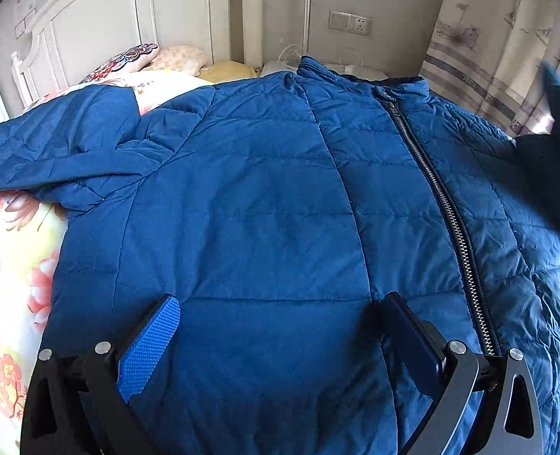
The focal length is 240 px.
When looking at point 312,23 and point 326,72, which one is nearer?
point 326,72

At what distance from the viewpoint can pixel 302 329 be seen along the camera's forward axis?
97mm

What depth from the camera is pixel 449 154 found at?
0.591 feet

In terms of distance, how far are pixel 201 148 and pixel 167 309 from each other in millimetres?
122

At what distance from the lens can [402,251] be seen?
0.395 ft

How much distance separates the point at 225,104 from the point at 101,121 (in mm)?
120

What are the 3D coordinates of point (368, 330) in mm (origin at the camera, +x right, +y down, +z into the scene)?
(41, 48, 99)

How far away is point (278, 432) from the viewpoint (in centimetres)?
7.0

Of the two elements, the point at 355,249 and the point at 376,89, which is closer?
the point at 355,249

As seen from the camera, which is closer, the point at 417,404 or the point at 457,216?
the point at 417,404

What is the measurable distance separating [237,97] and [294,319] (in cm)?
21.5

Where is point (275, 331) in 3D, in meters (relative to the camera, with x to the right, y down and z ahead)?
(-0.002, 0.044, 0.095)

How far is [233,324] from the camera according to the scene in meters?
0.098

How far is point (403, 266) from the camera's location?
0.115m

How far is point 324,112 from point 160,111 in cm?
16.6

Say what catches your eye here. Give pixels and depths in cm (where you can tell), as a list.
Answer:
- white headboard [95,26]
- striped curtain [486,49]
- large blue quilted jacket [271,214]: 13.3 cm
- floral bedsheet [2,283]

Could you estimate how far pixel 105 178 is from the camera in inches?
5.22

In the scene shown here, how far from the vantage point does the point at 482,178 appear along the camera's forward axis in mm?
164
